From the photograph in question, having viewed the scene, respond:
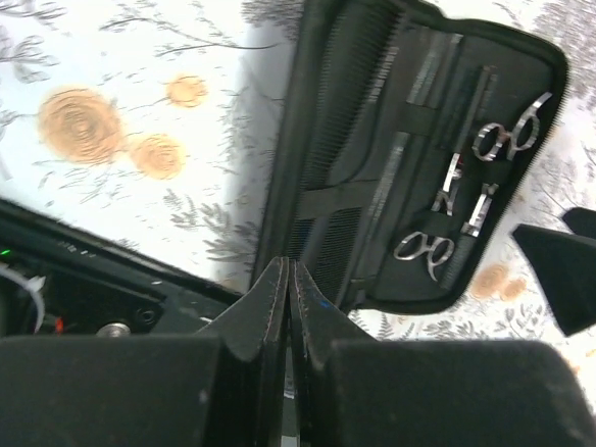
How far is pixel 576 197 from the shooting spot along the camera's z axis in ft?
1.189

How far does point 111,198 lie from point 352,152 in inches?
5.55

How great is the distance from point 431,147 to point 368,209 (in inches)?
2.37

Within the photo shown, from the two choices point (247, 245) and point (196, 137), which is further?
point (247, 245)

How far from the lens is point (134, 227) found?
23.8 centimetres

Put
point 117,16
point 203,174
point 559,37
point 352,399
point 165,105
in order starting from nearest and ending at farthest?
1. point 352,399
2. point 117,16
3. point 165,105
4. point 203,174
5. point 559,37

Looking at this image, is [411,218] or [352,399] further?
[411,218]

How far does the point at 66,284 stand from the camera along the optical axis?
0.240 meters

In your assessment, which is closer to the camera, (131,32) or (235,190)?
(131,32)

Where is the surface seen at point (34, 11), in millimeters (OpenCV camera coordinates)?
(-117, -94, 173)

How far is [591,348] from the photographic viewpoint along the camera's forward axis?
530 mm

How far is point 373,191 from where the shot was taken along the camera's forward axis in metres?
0.261

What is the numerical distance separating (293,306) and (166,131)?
0.507 feet

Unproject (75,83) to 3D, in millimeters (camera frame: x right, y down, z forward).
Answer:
(-109, -68, 191)

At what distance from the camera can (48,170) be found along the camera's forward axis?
0.678 ft

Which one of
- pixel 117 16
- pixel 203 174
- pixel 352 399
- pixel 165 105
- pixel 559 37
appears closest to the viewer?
pixel 352 399

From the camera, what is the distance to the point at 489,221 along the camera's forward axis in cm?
32.0

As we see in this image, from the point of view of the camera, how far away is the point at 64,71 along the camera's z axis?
0.187 meters

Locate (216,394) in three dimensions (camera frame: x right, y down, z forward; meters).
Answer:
(-0.007, 0.015, 0.034)

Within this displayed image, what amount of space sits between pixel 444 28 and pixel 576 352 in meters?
0.491

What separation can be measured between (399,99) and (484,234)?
0.486 ft

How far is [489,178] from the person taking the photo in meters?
0.298

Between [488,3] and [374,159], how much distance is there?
11.6cm
